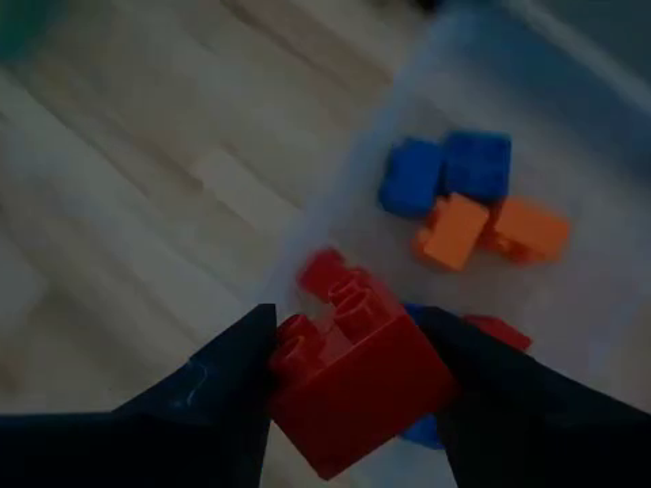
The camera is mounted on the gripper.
Question: Has the spot at pixel (63, 202) got more than 100 millimetres of space between it and the camera?
Answer: Yes.

Question: So how far is the red brick at (346, 380) from the spot at pixel (144, 335)?
Answer: About 191 millimetres.

Question: From where this photo was taken, how far away is the red brick at (346, 380)?
Answer: About 78 millimetres.

